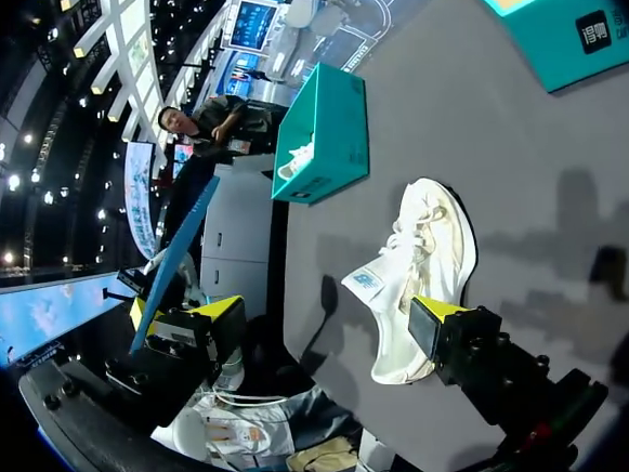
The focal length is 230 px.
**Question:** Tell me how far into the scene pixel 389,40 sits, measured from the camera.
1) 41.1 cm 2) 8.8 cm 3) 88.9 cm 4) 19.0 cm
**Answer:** 1) 41.1 cm

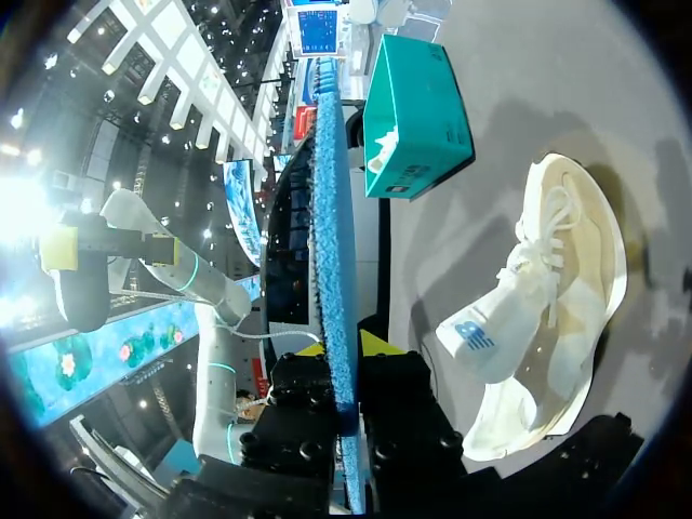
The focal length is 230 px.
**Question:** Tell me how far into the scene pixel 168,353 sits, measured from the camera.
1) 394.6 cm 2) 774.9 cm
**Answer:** 1) 394.6 cm

